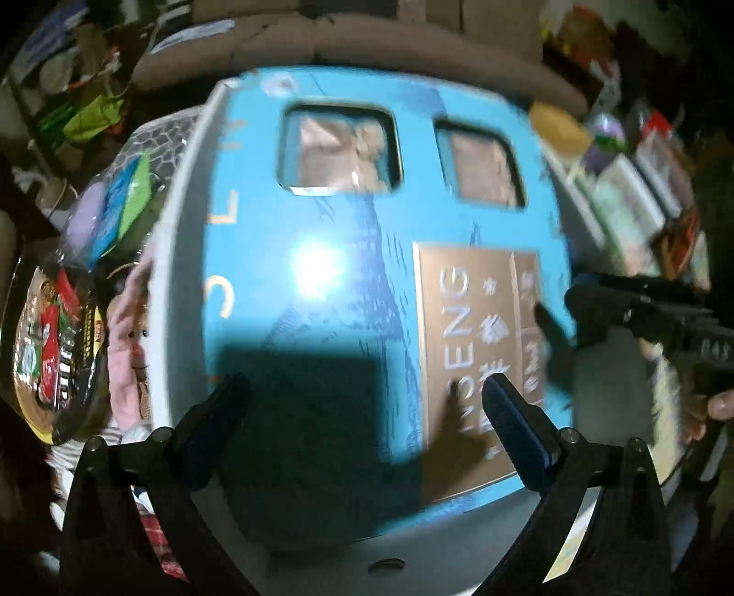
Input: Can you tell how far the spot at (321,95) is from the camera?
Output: Somewhere near 5.0 in.
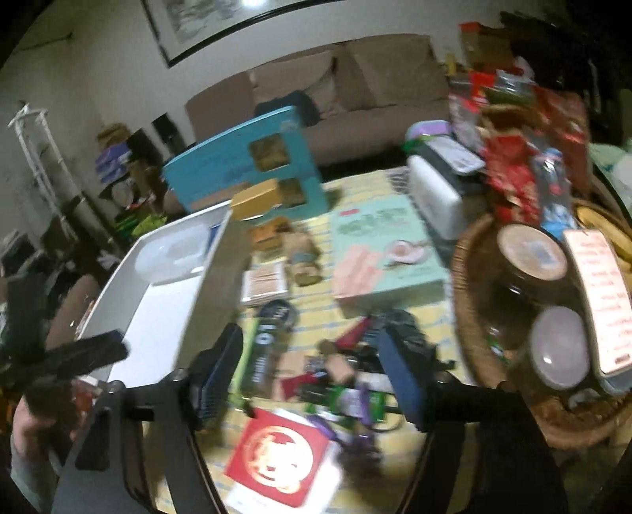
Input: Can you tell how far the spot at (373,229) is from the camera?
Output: Somewhere near 14.0 in.
